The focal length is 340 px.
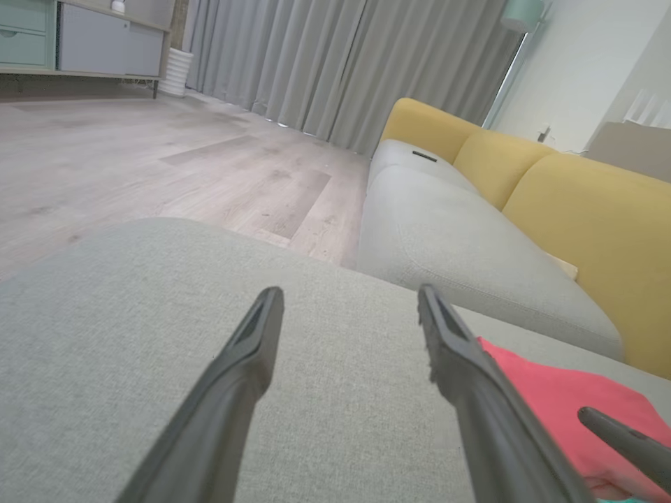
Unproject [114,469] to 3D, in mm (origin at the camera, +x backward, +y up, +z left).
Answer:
(-172, -114, 115)

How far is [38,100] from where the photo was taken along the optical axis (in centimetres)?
176.9

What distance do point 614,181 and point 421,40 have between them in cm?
291.1

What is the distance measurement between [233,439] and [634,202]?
1187mm

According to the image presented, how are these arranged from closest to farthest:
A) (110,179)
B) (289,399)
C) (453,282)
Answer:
(289,399), (453,282), (110,179)

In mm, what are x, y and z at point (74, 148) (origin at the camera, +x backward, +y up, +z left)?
(-1406, 419, 1060)

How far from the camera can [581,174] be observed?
1164mm

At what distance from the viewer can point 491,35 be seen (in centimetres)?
319.2

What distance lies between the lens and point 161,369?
9.13 inches

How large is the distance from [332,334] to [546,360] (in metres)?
0.283

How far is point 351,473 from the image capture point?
0.671ft

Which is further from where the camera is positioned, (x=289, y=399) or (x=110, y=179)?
(x=110, y=179)

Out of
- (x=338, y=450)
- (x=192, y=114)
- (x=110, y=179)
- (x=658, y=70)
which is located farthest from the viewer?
(x=192, y=114)

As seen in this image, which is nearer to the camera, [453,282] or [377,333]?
[377,333]

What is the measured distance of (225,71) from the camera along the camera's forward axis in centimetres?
358.8

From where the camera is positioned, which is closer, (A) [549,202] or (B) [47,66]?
(A) [549,202]

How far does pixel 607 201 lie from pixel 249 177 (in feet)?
5.031

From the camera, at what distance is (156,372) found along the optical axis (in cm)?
22.9

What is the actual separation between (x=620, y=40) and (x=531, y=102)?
32.26 inches

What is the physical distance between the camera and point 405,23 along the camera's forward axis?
3.247 meters

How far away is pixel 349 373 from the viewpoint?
0.278 metres

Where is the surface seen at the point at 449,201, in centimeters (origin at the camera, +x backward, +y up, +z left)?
(-110.7, 16.3, -37.0)

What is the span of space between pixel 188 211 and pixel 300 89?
9.062 feet
